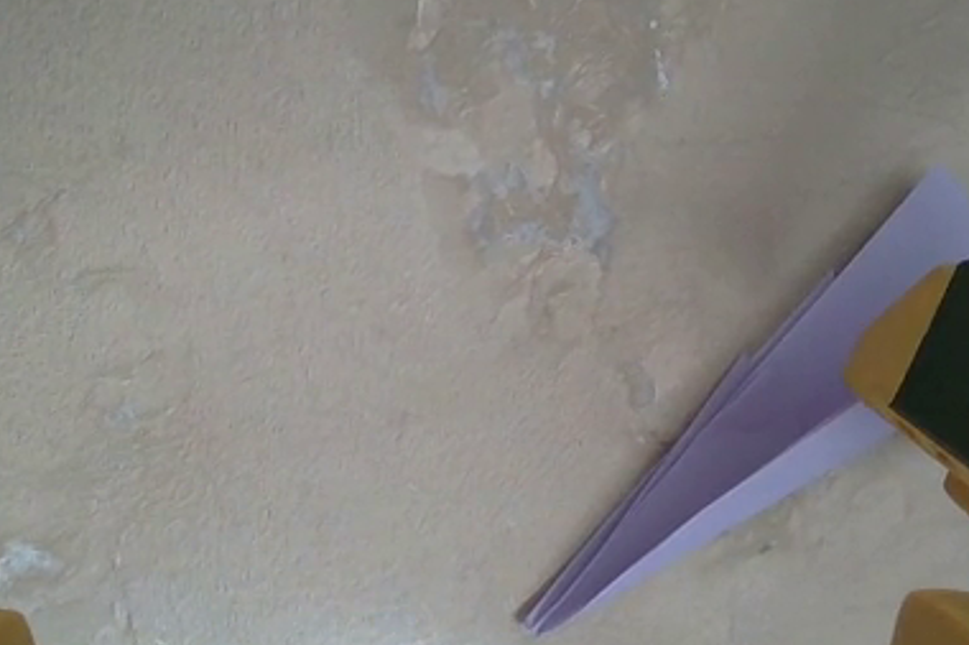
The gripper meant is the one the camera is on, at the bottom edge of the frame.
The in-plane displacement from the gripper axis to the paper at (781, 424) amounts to 3.5 inches to the right and 3.3 inches down.
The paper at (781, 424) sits 7.9 inches from the gripper's fingertips.
